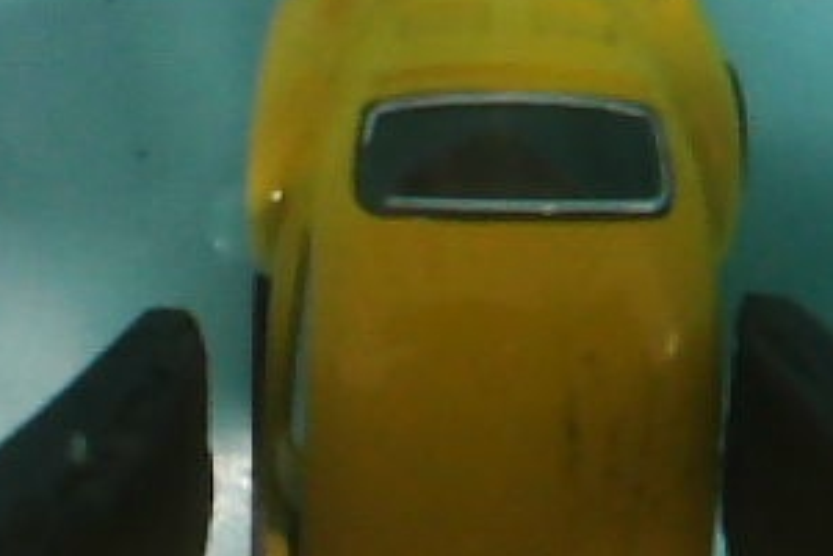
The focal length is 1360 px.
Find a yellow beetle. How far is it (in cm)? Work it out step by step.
Position in the image: (496, 175)
Edges: (260, 337), (719, 348)
Size in pixels = √((719 - 260)² + (348 - 337)²) = 459 px
Physical size ≈ 3.8 cm
Distance = focal length × physical size / size in pixels = 1360 × 3.8 / 459 = 11.3 cm
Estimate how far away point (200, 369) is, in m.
0.114
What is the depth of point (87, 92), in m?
0.139
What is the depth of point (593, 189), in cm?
10.7
